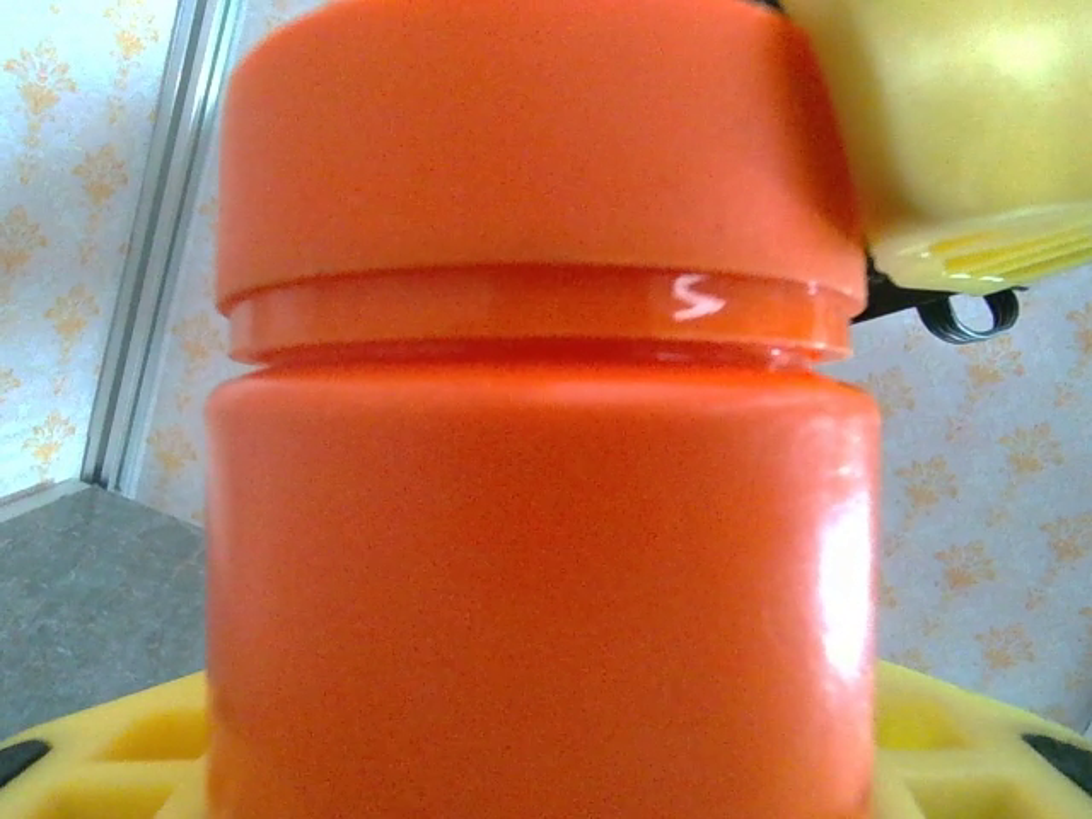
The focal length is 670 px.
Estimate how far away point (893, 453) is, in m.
0.621
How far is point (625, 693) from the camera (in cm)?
4.6
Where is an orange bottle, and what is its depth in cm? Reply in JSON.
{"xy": [543, 490], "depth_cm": 4.5}
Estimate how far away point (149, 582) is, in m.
0.542
